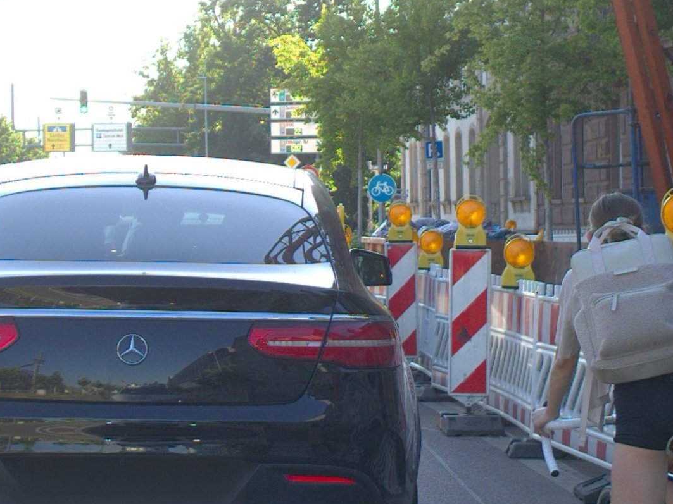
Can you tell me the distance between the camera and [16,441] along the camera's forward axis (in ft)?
23.1

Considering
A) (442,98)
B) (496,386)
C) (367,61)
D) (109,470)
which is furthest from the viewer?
(367,61)

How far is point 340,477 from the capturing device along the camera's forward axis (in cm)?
706

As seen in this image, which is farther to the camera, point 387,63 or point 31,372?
point 387,63

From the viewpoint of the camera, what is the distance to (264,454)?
6915 millimetres

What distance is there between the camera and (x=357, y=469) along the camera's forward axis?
7057 mm

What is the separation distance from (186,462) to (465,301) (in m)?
10.8

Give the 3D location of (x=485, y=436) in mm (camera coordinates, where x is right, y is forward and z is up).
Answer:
(1025, 15053, -1262)

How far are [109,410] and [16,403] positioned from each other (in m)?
0.31

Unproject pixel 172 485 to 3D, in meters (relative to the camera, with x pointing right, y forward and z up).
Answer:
(-0.53, 6.96, -0.75)

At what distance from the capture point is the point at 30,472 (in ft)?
22.9

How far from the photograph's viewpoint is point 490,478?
505 inches

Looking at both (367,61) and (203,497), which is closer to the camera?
(203,497)

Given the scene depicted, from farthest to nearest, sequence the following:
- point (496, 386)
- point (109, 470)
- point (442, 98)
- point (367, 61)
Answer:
point (367, 61) → point (442, 98) → point (496, 386) → point (109, 470)

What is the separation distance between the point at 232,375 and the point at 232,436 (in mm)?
197

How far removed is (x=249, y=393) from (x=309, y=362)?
0.24m

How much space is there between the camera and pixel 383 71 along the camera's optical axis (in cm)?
4402

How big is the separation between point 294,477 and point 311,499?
119mm

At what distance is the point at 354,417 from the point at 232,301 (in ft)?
1.81

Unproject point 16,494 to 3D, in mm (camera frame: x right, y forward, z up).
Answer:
(-1038, 7001, -784)

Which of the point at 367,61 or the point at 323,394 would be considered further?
the point at 367,61

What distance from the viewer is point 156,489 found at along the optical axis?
23.2 ft

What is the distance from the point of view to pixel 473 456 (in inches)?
551
